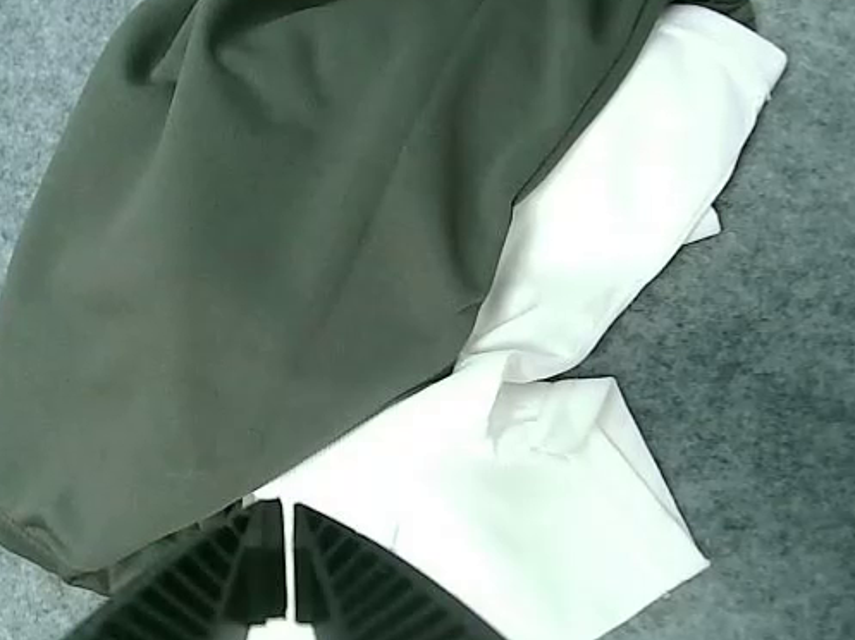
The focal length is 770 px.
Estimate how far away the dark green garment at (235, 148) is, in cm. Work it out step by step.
Real size ≈ 15.5 cm
Endpoints: (112, 41), (460, 345)
Size in pixels = √((460 - 112)² + (345 - 41)²) = 462 px
Depth = focal length · real size / size in pixels = 770 · 15.5 / 462 = 25.8 cm
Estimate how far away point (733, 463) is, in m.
0.257
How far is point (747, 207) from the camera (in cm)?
26.0
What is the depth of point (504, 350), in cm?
24.2
